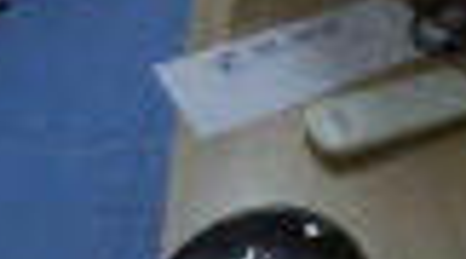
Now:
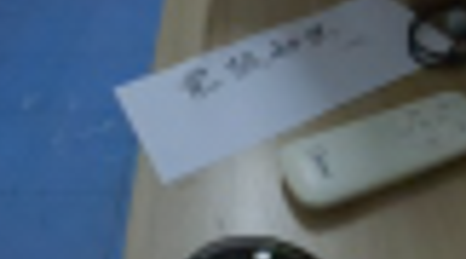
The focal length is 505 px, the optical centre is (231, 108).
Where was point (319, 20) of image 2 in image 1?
[332, 16]
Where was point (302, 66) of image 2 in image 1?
[318, 51]
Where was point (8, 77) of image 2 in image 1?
[17, 97]
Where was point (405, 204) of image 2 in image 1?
[413, 156]
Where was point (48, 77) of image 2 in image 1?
[57, 98]
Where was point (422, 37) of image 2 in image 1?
[423, 29]
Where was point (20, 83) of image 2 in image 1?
[29, 102]
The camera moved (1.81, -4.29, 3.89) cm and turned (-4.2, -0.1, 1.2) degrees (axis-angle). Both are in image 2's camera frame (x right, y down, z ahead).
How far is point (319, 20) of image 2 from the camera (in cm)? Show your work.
In image 1: (332, 16)
Lens distortion: small
Corrected for the turn = (332, 16) rotated by (4.2, 0.1, -1.2) degrees = (332, -25)
Shift in y = -25 - 20 = -45 px
Pixels from centre = -25 - 108 = -133 px
Depth = (focal length × move down - pixels from centre × move ahead) / shift = (505 × (-4.29) - (-133) × 3.89) / (-45) = (-2166.45 - (-517.37)) / (-45) = -1649.08 / (-45) = 36.6 cm
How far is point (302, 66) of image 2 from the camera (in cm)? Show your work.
In image 1: (318, 51)
Lens distortion: small
Corrected for the turn = (318, 51) rotated by (4.2, 0.1, -1.2) degrees = (318, 11)
Shift in y = 11 - 66 = -55 px
Pixels from centre = 11 - 108 = -97 px
Depth = (focal length × move down - pixels from centre × move ahead) / shift = (505 × (-4.29) - (-97) × 3.89) / (-55) = (-2166.45 - (-377.33)) / (-55) = -1789.12 / (-55) = 32.5 cm
